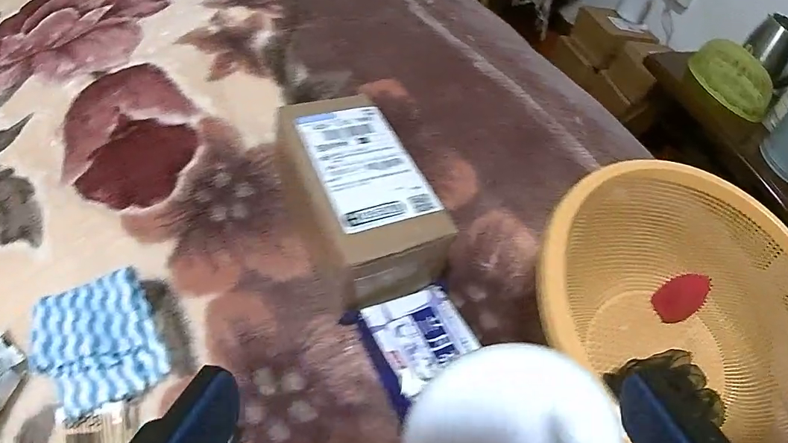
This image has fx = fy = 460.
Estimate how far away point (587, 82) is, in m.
1.456
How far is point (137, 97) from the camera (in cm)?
42.7
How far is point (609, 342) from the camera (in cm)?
36.4
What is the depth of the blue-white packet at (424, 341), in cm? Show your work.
Actual size ≈ 7.4 cm
Endpoints: (375, 366), (464, 322)
Size in the image = √((464 − 375)² + (366 − 322)²) = 99 px
Depth = focal length × actual size ÷ size in the image = 460 × 7.4 ÷ 99 = 34.4 cm
